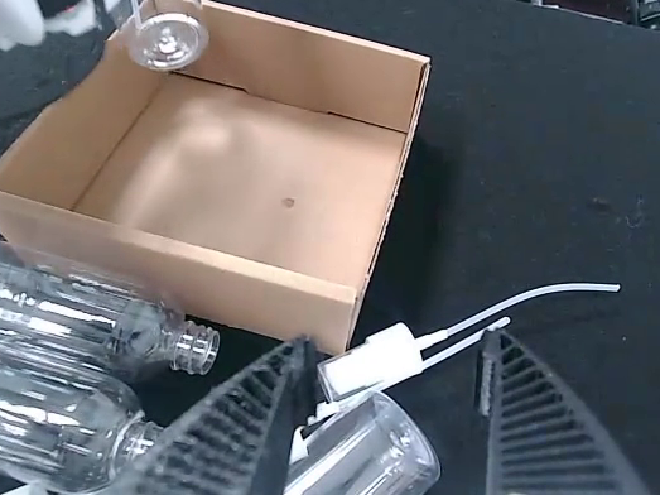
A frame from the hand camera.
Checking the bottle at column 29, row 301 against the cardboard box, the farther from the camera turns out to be the cardboard box.
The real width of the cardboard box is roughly 15.9 centimeters.
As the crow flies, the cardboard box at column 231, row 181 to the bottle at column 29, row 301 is 10.7 centimeters.
